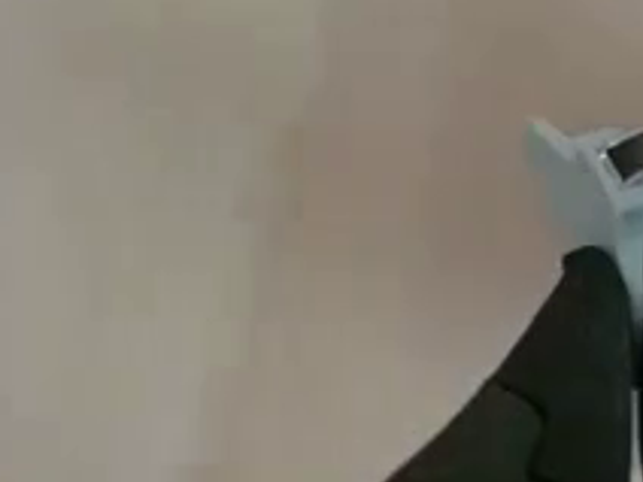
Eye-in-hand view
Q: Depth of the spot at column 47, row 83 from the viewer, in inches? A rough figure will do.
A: 6in
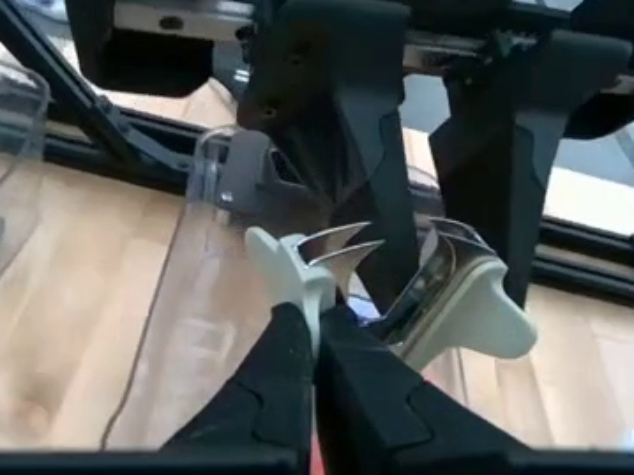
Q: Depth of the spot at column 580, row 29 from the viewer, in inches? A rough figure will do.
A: 7in
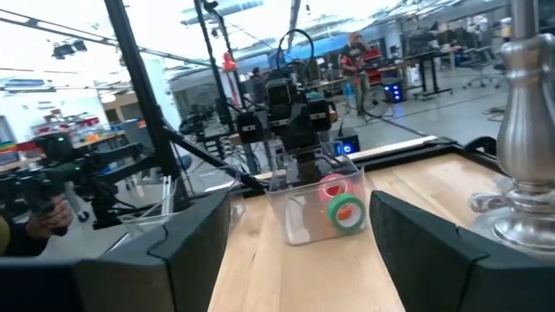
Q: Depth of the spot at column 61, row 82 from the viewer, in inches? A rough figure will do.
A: 165in
